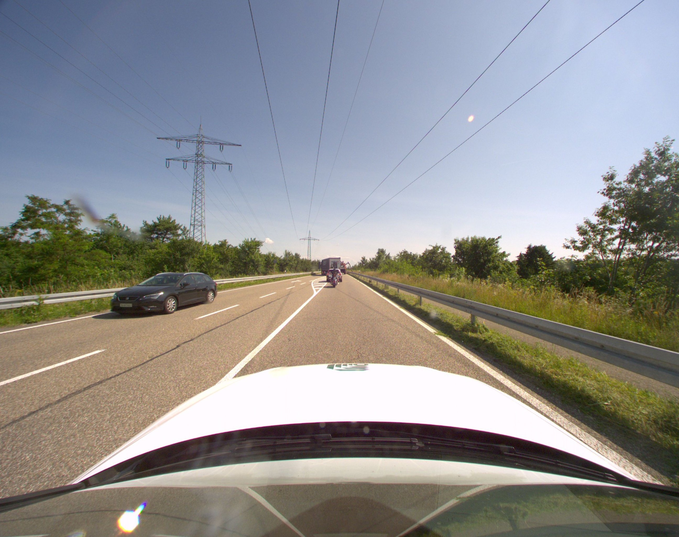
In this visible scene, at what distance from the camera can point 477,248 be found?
90.4ft

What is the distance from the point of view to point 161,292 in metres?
9.12

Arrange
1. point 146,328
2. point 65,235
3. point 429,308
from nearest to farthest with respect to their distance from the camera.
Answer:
point 146,328, point 429,308, point 65,235

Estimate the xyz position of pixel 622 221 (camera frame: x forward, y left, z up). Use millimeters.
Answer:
(14425, -15809, 2566)

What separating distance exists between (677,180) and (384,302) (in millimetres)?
13876

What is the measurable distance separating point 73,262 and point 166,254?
8.08 metres

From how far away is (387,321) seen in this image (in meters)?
7.18

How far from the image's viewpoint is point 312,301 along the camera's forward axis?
11563mm

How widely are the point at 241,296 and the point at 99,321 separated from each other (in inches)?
273

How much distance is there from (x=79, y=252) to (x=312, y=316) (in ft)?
60.2

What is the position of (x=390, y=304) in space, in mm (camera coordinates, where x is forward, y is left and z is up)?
(10501, -1920, -1540)

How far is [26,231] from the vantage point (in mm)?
14002

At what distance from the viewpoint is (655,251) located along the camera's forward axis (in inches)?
554

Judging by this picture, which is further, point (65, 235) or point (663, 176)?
point (65, 235)

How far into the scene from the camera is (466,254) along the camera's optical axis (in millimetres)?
31846

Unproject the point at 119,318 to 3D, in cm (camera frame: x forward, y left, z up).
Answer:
(805, 711, -161)

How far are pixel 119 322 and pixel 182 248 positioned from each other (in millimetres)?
19693

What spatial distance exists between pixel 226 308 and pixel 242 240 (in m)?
30.3

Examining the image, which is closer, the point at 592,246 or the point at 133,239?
the point at 592,246

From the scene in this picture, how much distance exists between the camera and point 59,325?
7.12 metres

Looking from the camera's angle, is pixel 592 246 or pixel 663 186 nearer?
pixel 663 186

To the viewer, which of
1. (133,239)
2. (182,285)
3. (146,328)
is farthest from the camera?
(133,239)

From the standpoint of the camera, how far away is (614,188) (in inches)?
509
